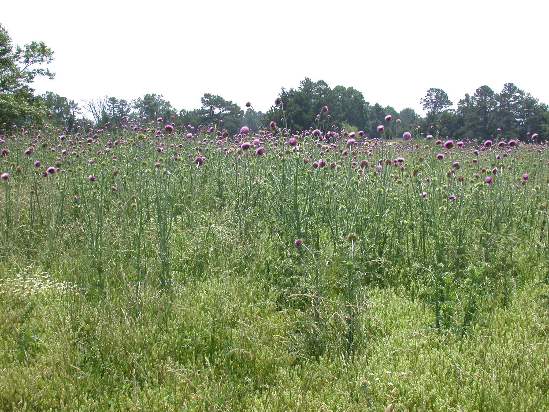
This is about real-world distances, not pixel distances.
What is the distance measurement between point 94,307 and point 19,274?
113 cm

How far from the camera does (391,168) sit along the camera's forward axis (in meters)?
5.30

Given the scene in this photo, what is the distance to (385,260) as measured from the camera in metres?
2.86

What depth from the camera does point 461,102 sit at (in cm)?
3722

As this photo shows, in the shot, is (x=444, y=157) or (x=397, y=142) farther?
(x=397, y=142)

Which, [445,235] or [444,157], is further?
[444,157]

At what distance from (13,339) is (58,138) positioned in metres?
7.45

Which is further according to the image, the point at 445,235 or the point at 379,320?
the point at 445,235

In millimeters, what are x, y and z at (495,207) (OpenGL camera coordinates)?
(2640, -18, -4277)

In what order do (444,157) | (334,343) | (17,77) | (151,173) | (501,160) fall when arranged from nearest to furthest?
(334,343)
(151,173)
(501,160)
(444,157)
(17,77)

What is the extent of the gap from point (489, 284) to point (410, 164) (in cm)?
690

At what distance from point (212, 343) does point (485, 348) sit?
6.05 feet

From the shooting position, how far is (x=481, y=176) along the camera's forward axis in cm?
599

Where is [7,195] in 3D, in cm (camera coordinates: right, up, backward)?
(-317, 13, -425)

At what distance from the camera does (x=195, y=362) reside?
2375 millimetres

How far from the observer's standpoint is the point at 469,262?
334 centimetres

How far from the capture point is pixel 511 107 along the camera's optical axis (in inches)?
1240

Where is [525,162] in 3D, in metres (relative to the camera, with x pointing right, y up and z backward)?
(6.51, 1.13, -9.30)

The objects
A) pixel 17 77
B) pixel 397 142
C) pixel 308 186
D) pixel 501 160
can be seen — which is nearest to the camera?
pixel 308 186

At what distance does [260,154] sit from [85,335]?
8.36 feet

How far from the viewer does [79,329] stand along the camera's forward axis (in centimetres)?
244

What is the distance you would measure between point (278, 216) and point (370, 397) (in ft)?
7.97

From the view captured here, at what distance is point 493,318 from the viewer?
8.87 ft
